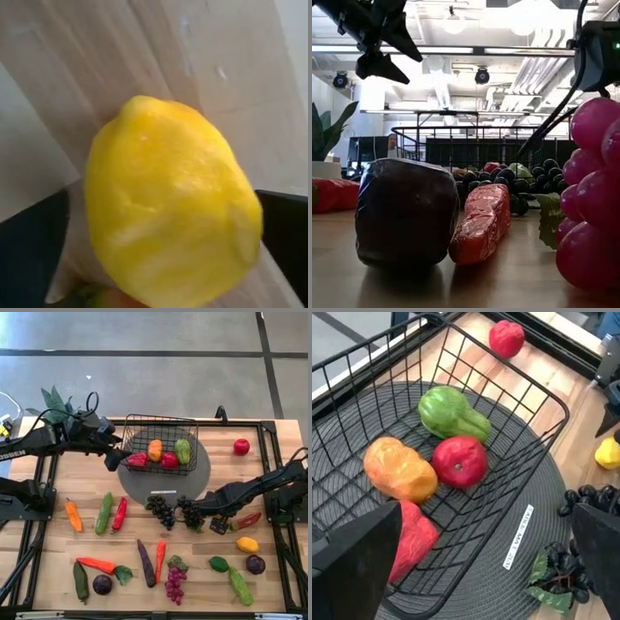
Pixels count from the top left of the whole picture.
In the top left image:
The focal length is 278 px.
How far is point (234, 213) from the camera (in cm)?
7.7
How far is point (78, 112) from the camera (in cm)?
9.8
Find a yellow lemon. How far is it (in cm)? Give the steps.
Position in the image: (169, 197)
Endpoints: (91, 243), (237, 163)
Apparent size = √((237 − 91)² + (243 − 163)²) = 166 px
Physical size ≈ 4.8 cm
Depth = focal length × physical size ÷ apparent size = 278 × 4.8 ÷ 166 = 8.0 cm
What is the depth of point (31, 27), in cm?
8.6
